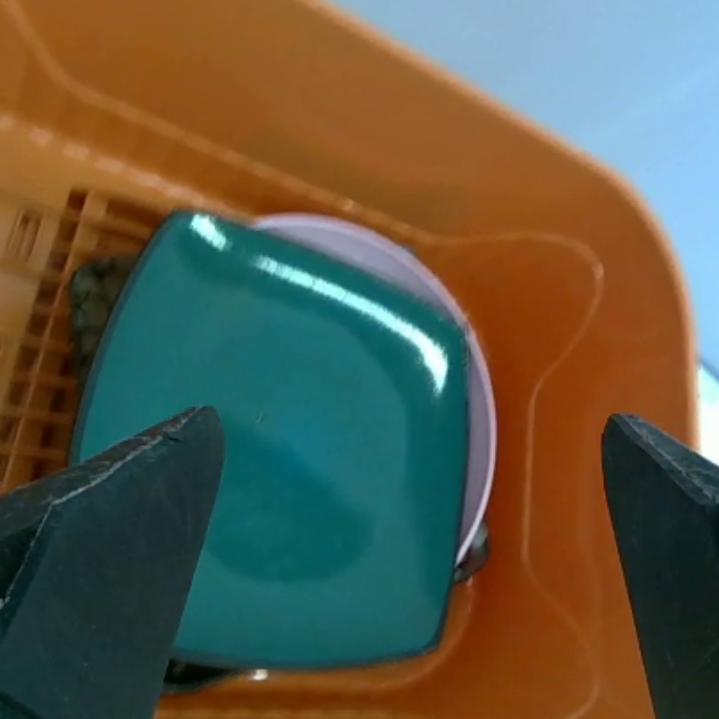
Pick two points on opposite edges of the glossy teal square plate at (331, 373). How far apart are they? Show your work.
Real size ~ 18.1 cm
Opposite edges: (238, 666), (303, 247)
Apparent size = sqrt((303 - 238)**2 + (666 - 247)**2) = 424 px
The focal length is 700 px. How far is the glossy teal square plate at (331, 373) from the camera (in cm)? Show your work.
Distance from the camera = focal length * real size / apparent size = 700 * 18.1 / 424 = 29.9 cm
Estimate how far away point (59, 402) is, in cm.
30.7
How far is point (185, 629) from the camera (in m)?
0.266
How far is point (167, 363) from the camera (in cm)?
27.8
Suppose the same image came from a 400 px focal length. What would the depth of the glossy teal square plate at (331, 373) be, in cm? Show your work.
Distance from the camera = focal length * real size / apparent size = 400 * 18.1 / 424 = 17.1 cm
